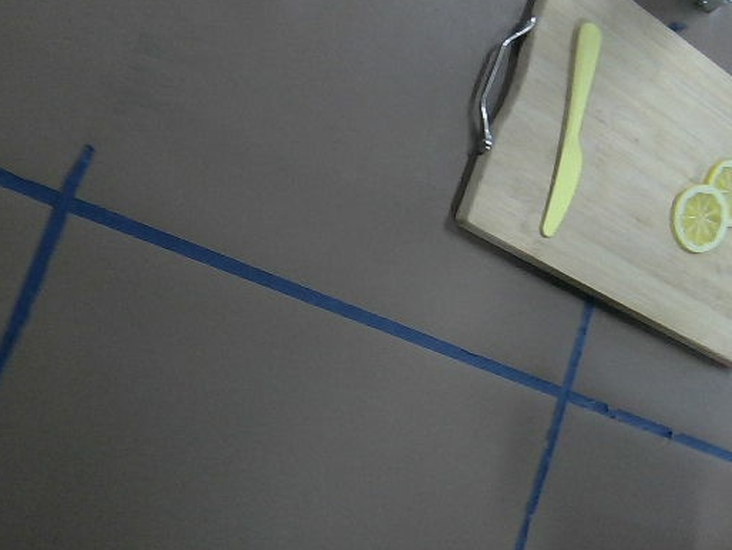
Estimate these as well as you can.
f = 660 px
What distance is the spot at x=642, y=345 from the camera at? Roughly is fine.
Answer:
0.58 m
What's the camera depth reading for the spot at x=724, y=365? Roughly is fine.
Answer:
0.62 m
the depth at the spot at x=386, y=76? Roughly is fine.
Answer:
0.48 m
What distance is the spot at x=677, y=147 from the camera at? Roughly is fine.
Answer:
0.57 m
